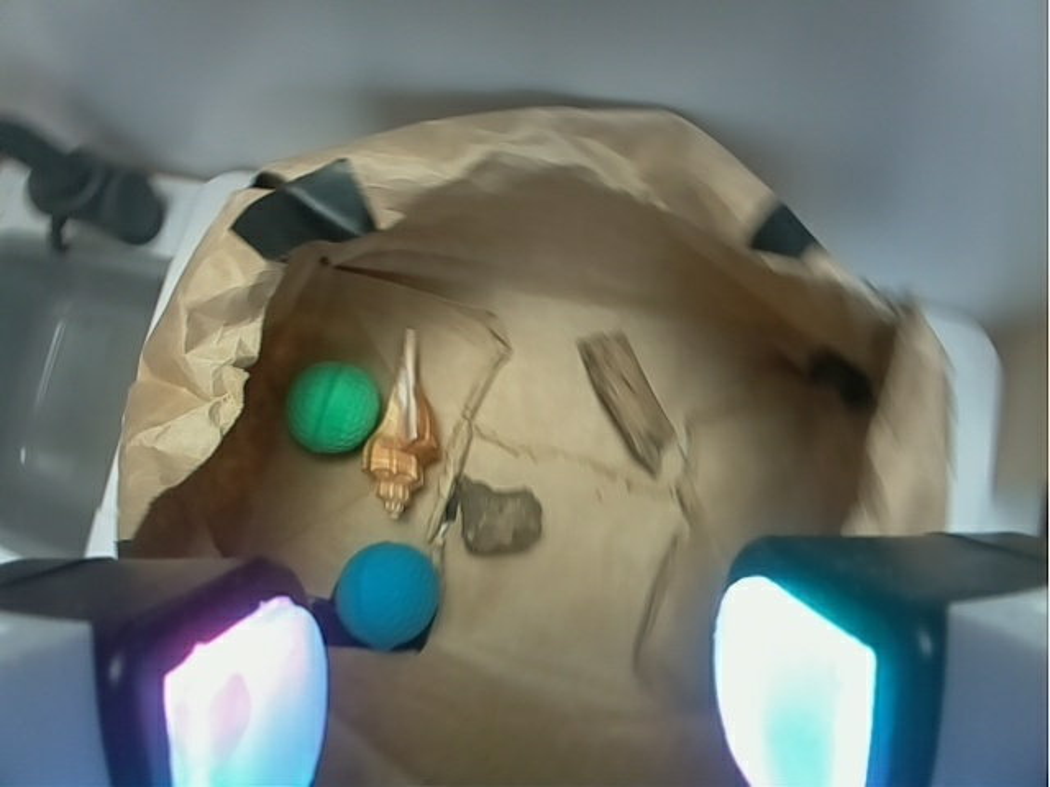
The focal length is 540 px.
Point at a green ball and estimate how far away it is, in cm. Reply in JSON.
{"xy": [335, 409], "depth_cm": 22.5}
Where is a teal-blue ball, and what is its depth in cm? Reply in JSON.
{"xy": [386, 594], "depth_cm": 21.1}
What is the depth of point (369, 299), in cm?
26.7
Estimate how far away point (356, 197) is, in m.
0.16
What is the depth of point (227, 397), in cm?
15.9
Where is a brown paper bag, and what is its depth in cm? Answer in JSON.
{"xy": [199, 353], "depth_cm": 15.8}
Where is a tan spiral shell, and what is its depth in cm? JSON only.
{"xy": [404, 443], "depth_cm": 22.8}
